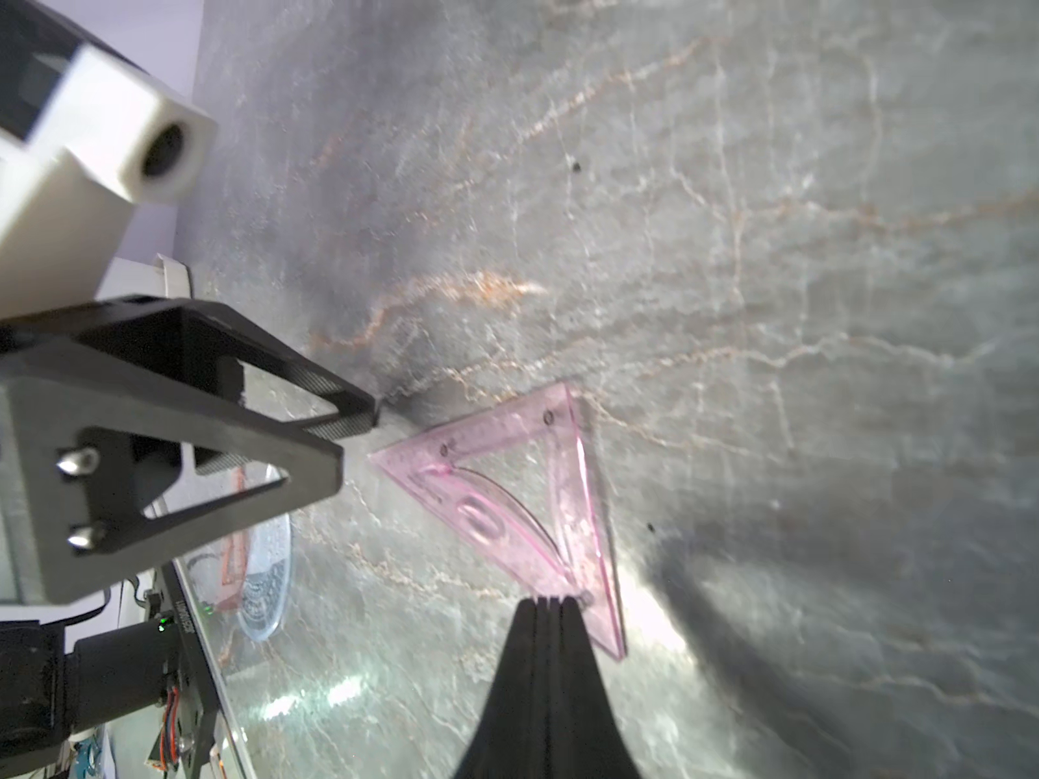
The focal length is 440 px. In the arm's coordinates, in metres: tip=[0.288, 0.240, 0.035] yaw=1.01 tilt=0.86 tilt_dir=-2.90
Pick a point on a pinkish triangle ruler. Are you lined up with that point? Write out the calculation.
Pinkish triangle ruler: pixel (565, 563)
Going straight down, the gripper lands at: (610, 591)
Gap right in the image ≈ -0.014 m
Gap up in the image ≈ 0.004 m
Image right, in the arm's axes = (cos(yaw), sin(yaw)) = (cos(1.01), sin(1.01)) = (0.532, 0.847)
Image up, in the arm's axes = (-sin(yaw), cos(yaw)) = (-0.847, 0.532)
Move = gap right × image right + gap up × image up = -0.014 × (0.532, 0.847) + 0.004 × (-0.847, 0.532) = (-0.011, -0.010) m
New position = tip + move = (0.288, 0.240) + (-0.011, -0.010) = (0.277, 0.230) m
Length of the move = √((-0.011)² + (-0.010)²) = 0.015 m
Lined up (within 0.02 m)? 0.015 < 0.02, so yes
